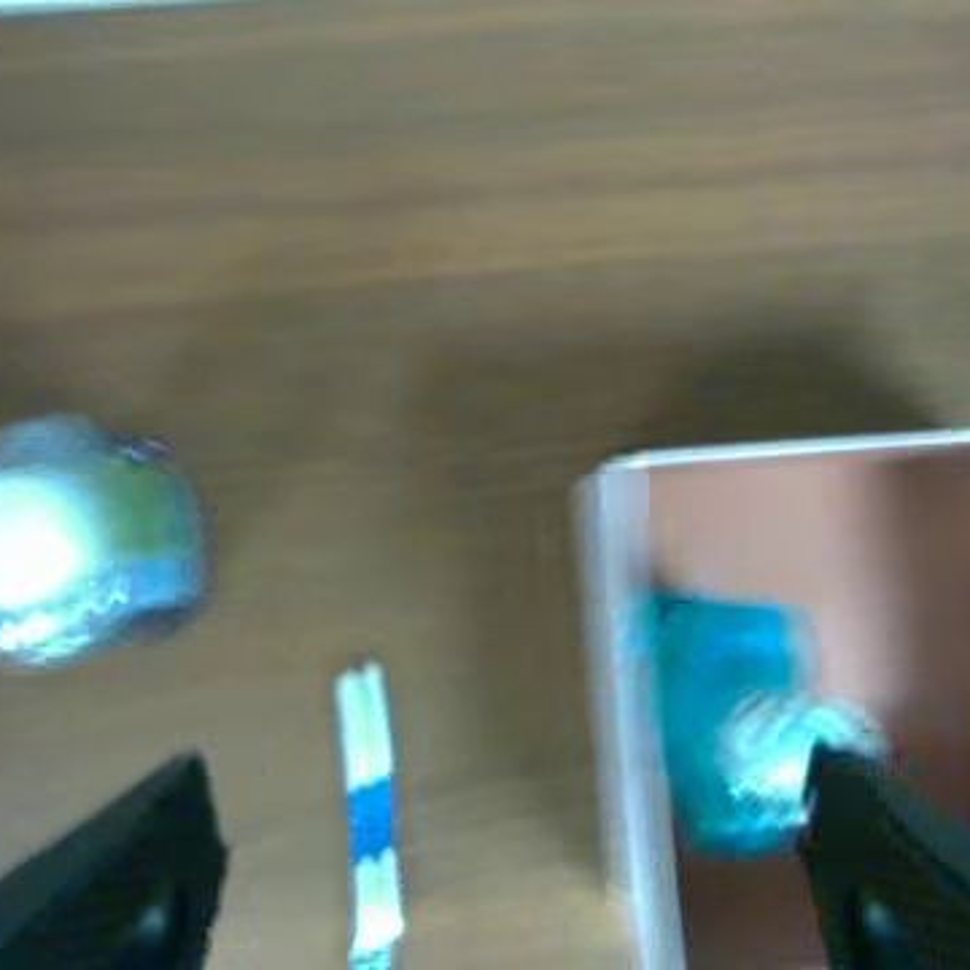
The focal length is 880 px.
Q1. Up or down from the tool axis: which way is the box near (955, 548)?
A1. Down

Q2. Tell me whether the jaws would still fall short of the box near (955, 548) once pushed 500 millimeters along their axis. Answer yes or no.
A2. No

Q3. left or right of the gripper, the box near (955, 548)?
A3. Right

